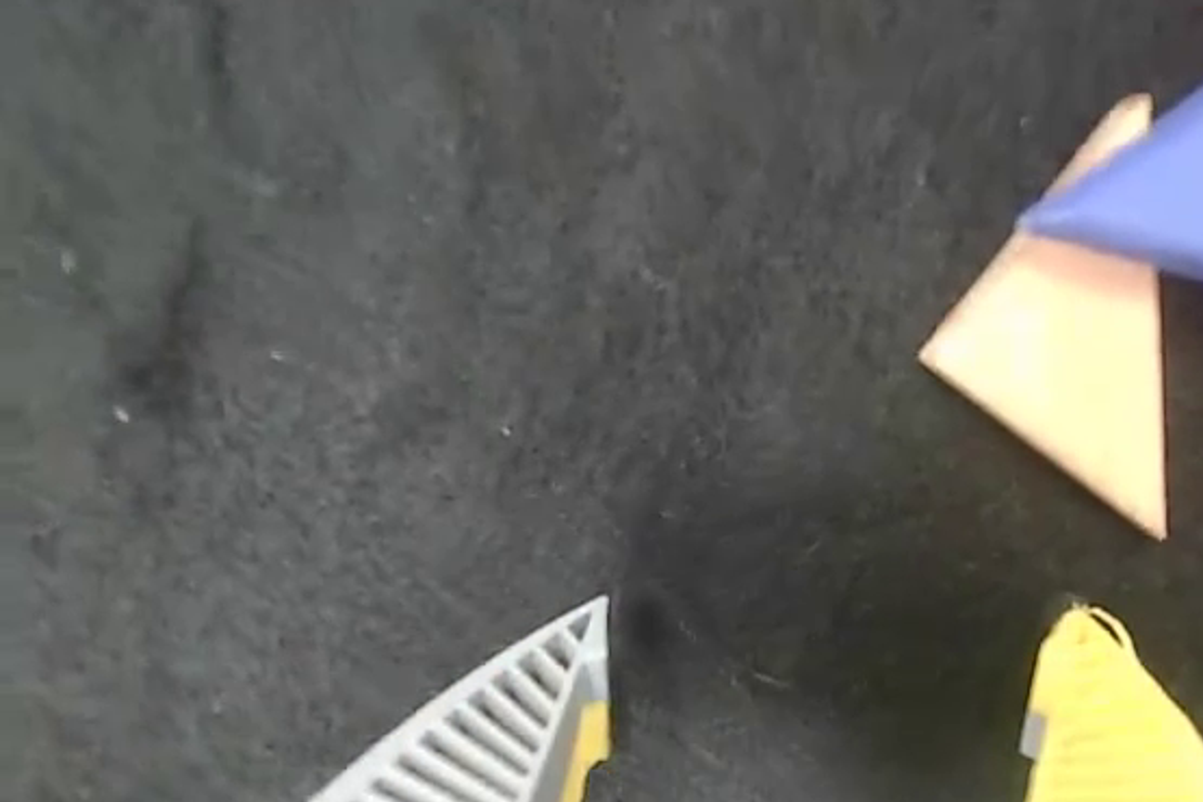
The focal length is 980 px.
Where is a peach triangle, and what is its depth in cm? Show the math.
Position in the image: (1074, 363)
Endpoints: (1037, 450), (1156, 293)
Apparent size = sqrt((1156 - 1037)**2 + (450 - 293)**2) = 197 px
Real size ~ 2.2 cm
Distance = focal length * real size / apparent size = 980 * 2.2 / 197 = 10.9 cm
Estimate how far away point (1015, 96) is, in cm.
11.1
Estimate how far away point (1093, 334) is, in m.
0.11
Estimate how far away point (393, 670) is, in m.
0.14
